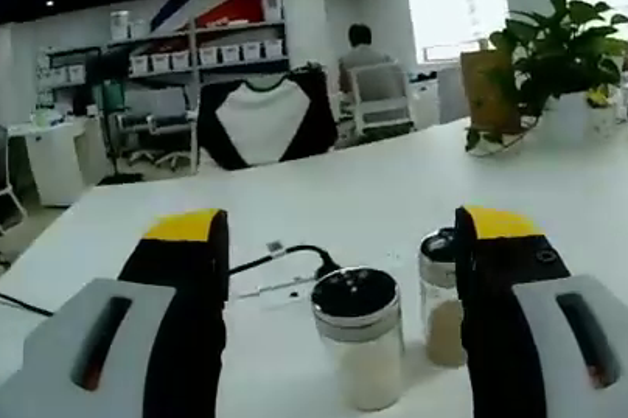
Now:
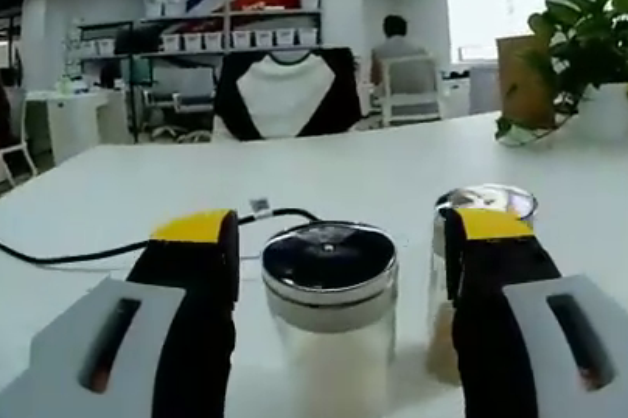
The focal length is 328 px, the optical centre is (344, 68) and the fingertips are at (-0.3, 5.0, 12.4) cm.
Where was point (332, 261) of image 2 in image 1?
[362, 300]
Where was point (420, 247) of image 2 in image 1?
[410, 262]
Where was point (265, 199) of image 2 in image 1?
[277, 241]
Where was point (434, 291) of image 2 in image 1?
[425, 298]
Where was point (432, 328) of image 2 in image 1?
[428, 326]
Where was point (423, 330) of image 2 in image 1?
[420, 329]
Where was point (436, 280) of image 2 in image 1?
[425, 290]
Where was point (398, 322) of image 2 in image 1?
[404, 326]
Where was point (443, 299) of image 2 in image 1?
[450, 298]
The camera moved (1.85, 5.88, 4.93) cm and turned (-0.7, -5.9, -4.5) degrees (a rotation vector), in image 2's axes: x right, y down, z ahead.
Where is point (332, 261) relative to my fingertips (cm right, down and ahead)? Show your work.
In image 1: (362, 300)
Lens distortion: large, but it has little effect on this depth
Corrected for the turn = (362, 300) rotated by (0.7, 5.9, 4.5) degrees = (378, 298)
Parallax in x = 378 − 332 = 46 px
Pixels from centre = 378 − 344 = 34 px
Depth = (focal length × move right − pixels from centre × move ahead) ÷ parallax = (328 × 1.85 − 34 × 4.93) ÷ 46 = (606.8 − 167.62) ÷ 46 = 439.18 ÷ 46 = 9.5 cm
Right of the camera ≈ -0.4 cm
Down from the camera ≈ 6.5 cm
From the fingertips = (right, down, depth) − fingertips = (-0.4, 6.5, 9.5) − (-0.3, 5.0, 12.4) = (-0.1, 1.5, -2.9) cm
Would the fingertips close on that exact spot? maybe
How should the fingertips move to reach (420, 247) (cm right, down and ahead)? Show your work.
In image 1: (410, 262)
Lens distortion: too large to triangulate
Depth by eye ≈ 29.8 cm
Right of the camera ≈ 7.9 cm
Down from the camera ≈ 18.7 cm
From the fingertips = (right, down, depth) − fingertips = (7.9, 18.7, 29.8) − (-0.3, 5.0, 12.4) = (8.2, 13.7, 17.4) cm
Would the fingertips close on that exact spot? no
